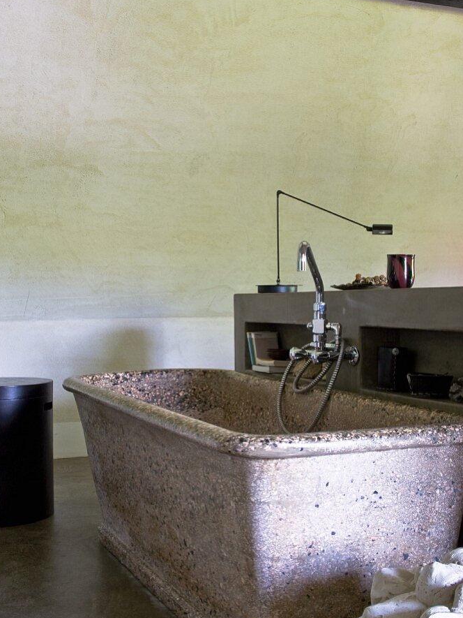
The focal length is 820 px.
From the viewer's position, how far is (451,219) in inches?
209

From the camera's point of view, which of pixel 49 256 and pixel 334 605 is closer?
pixel 334 605

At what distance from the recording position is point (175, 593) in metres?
2.27

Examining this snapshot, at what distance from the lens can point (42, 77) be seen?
166 inches

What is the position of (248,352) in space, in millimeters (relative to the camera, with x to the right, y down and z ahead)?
(78, 198, 3756)

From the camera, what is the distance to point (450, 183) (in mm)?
5254

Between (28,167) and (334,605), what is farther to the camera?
(28,167)

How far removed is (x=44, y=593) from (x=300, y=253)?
52.0 inches

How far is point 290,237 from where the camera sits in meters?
4.91

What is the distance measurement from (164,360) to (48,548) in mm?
1974

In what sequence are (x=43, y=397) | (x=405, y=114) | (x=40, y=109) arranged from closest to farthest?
(x=43, y=397), (x=40, y=109), (x=405, y=114)

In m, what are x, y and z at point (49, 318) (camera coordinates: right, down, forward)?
(-1.00, 0.05, 4.51)

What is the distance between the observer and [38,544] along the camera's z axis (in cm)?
299

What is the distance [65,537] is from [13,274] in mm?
1737

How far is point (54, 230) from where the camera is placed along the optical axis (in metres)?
4.41

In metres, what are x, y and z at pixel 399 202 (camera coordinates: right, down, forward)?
(1.05, -0.66, 5.15)

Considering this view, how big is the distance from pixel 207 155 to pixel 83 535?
7.73ft

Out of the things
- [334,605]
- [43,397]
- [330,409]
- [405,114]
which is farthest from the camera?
[405,114]

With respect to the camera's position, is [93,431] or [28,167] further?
[28,167]

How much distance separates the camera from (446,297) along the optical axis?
7.41 feet

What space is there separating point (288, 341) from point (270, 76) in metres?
1.79

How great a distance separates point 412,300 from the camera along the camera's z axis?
2421 millimetres

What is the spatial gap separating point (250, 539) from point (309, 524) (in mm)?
132
